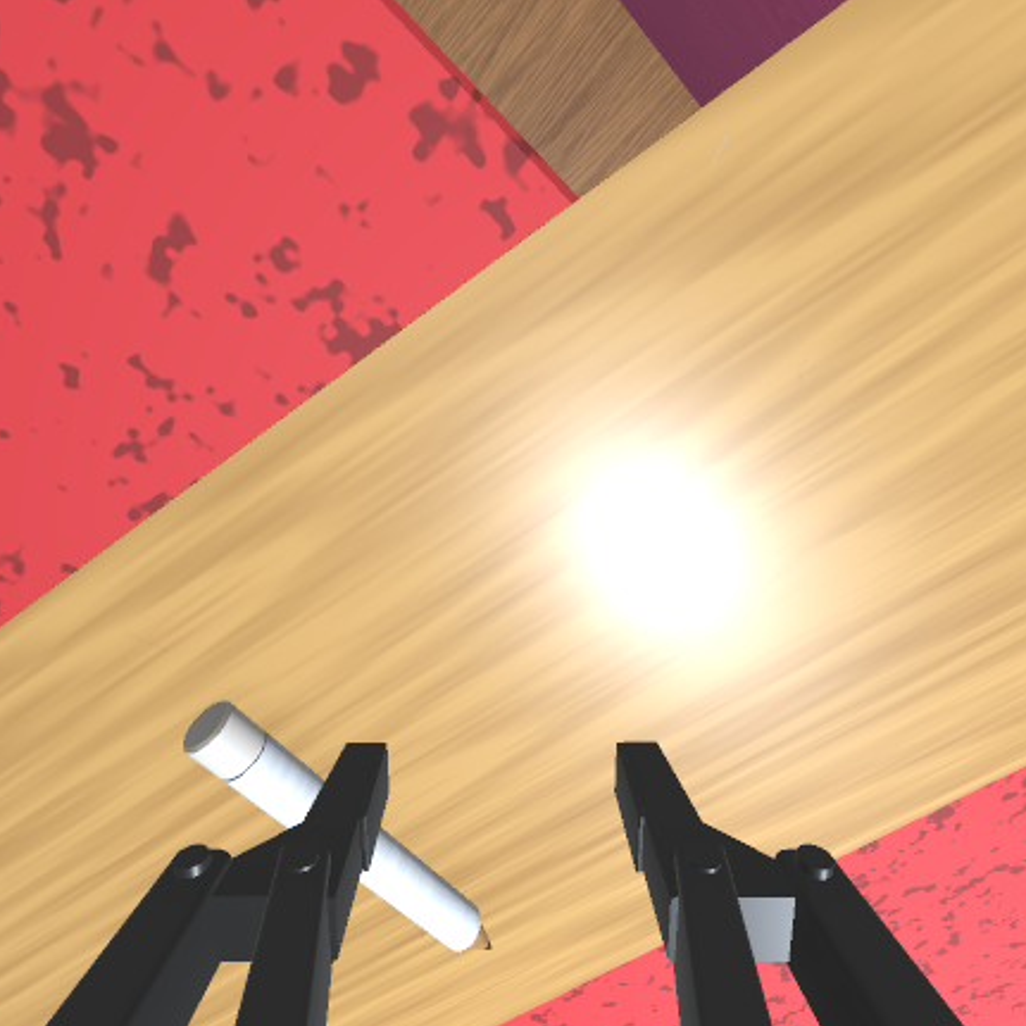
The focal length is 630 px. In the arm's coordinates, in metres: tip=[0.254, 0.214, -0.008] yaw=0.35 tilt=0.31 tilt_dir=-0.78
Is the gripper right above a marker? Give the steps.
Marker: at (289, 801)
Going straight down, the gripper lands at: (473, 595)
Offset right in the image ≈ -0.052 m
Offset up in the image ≈ -0.052 m
Image right, in the arm's axes = (cos(yaw), sin(yaw)) = (cos(0.35), sin(0.35)) = (0.939, 0.343)
Image up, in the arm's axes = (-sin(yaw), cos(yaw)) = (-0.343, 0.939)
Move = offset right × image right + offset up × image up = -0.052 × (0.939, 0.343) + (-0.052) × (-0.343, 0.939) = (-0.031, -0.067) m
Target = tip + move = (0.254, 0.214) + (-0.031, -0.067) = (0.223, 0.147) m
Distance to move = √((-0.031)² + (-0.067)²) = 0.074 m
Lined up (within 0.02 m)? 0.074 ≥ 0.02, so no
